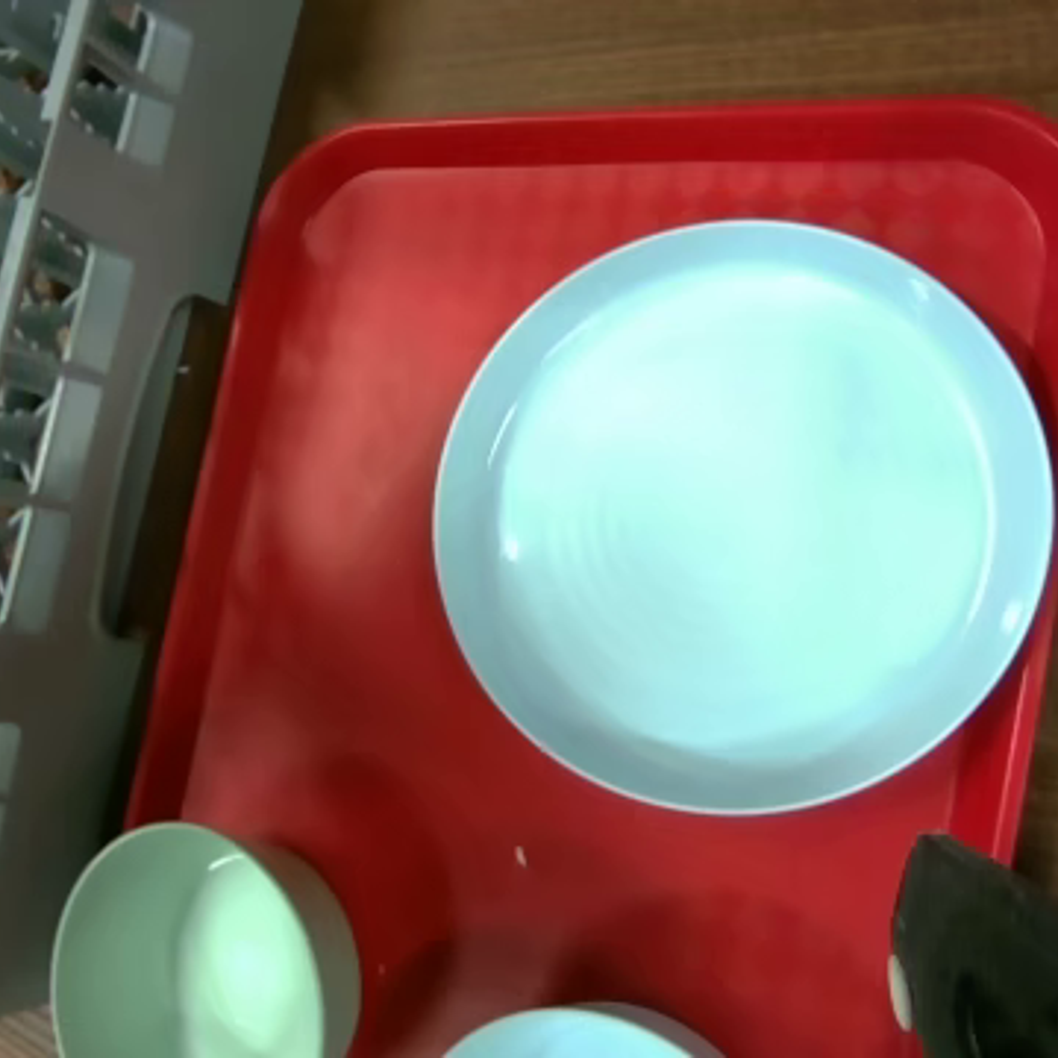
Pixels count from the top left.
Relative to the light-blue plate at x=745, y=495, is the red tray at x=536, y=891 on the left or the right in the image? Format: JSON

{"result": "left"}

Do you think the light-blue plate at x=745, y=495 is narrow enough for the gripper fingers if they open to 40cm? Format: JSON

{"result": true}

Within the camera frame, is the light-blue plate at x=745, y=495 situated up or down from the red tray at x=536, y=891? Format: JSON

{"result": "up"}

